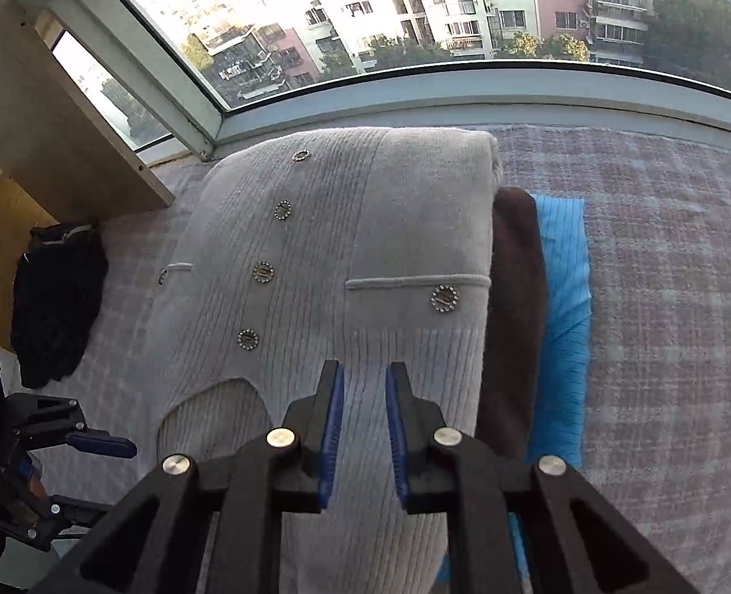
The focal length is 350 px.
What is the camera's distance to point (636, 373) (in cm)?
16.6

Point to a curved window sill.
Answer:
[531, 95]

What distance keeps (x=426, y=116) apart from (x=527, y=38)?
13.7cm

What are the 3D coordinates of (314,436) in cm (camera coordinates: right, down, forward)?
(-1.2, 3.4, 7.9)

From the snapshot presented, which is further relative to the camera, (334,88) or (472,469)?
(334,88)

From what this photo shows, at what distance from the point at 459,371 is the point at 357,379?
0.042m

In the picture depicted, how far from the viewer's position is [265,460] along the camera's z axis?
0.069 m

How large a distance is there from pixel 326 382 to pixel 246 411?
8.4 centimetres

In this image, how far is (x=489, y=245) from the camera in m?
0.131

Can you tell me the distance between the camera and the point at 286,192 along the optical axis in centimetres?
18.0

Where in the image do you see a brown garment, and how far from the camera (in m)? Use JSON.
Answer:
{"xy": [517, 312], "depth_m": 0.159}

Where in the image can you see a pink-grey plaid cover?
[700,328]

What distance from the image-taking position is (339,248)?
157mm

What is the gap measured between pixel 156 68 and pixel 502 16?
0.379 m

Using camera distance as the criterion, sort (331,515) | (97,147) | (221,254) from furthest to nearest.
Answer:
(97,147)
(221,254)
(331,515)

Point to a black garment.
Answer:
(57,312)

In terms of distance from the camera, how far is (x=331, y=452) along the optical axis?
0.078 meters

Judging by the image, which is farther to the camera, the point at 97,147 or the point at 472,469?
the point at 97,147

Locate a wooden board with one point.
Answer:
(52,143)

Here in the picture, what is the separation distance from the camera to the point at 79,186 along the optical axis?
0.401m

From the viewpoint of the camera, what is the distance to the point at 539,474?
0.063 meters

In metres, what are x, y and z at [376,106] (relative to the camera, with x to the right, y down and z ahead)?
(0.013, -0.200, 0.327)

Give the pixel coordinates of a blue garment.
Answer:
(561, 312)
